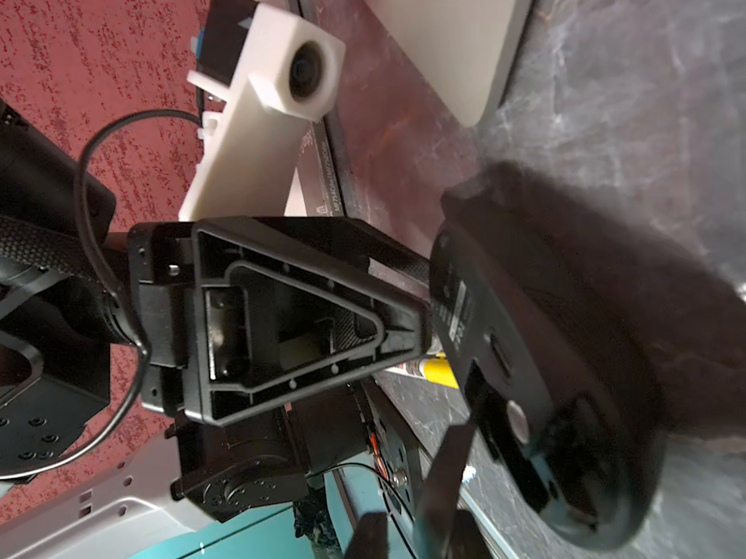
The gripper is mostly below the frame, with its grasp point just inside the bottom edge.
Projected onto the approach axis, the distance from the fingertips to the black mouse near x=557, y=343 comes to 0.8 inches.
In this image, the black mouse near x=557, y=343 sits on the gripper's right.
